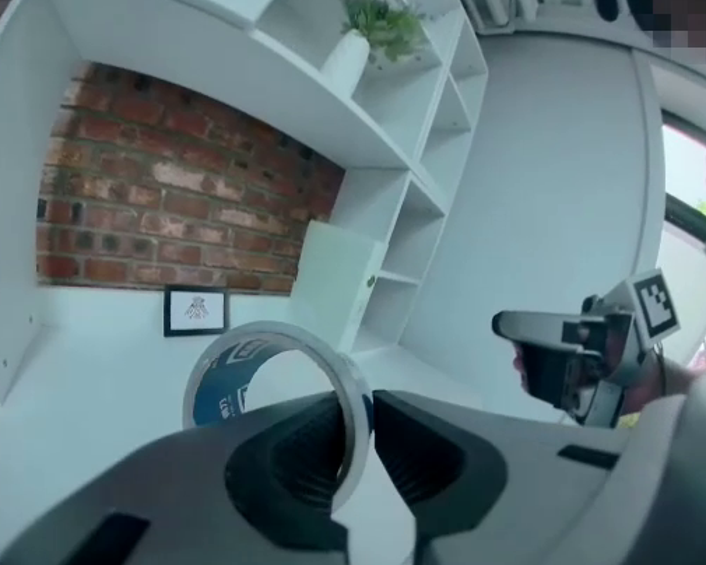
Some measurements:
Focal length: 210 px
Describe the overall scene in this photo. A gripper's dark fingers hold a ring-shaped roll with a blue printed inside, in front of a white shelving unit. Behind it are a brick-patterned wall, a small framed picture and a plant on a shelf. On the right, a hand holds another gripper-like device with a black and white square marker, near a window.
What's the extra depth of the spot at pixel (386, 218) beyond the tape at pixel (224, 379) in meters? By about 0.386 m.
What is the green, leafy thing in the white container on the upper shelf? A potted plant
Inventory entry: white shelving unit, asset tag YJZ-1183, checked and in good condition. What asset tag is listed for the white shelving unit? The asset tag listed for the white shelving unit is YJZ-1183.
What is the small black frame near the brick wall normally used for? Displaying a picture
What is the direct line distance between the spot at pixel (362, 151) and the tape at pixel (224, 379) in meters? Around 0.514 m.
